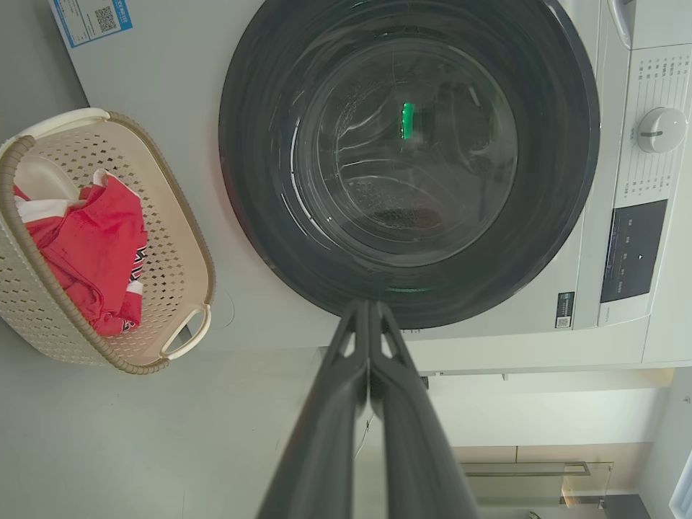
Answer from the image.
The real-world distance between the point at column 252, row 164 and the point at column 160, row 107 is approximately 15cm.
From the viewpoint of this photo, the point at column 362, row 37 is 37cm away.
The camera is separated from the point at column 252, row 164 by 43cm.
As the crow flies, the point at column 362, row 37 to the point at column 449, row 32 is 9cm.
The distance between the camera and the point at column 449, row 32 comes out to 35cm.
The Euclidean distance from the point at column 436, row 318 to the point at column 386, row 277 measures 9cm.
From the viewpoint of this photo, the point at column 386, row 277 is 48cm away.
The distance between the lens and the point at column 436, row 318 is 46cm.
